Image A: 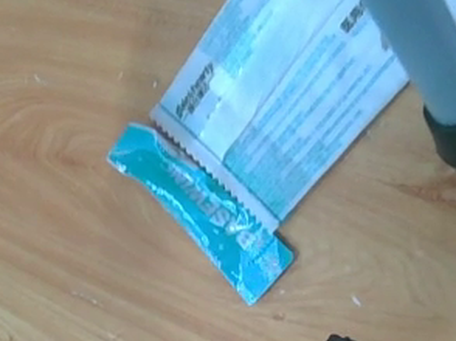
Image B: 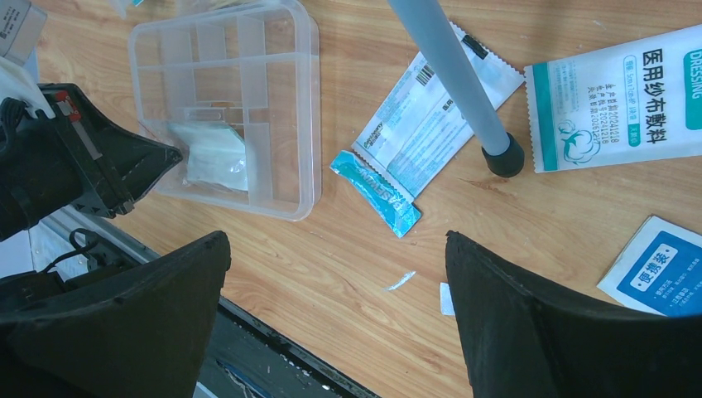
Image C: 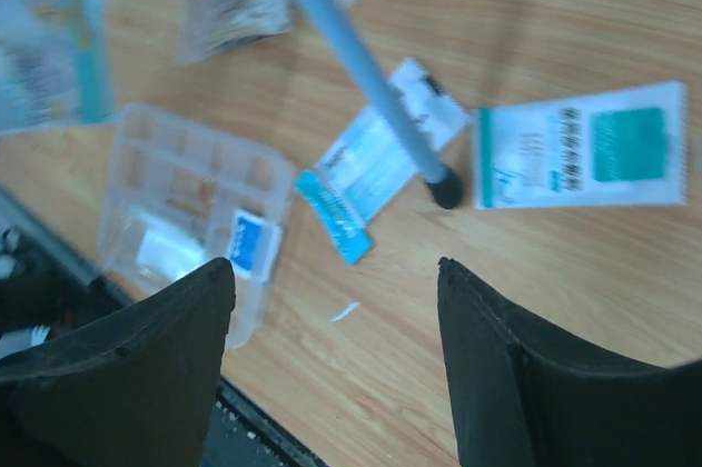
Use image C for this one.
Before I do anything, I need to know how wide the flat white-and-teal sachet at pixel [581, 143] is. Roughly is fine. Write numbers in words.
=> Fifty-seven millimetres
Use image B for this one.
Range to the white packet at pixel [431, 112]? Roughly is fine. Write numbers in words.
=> Two hundred twenty-four millimetres
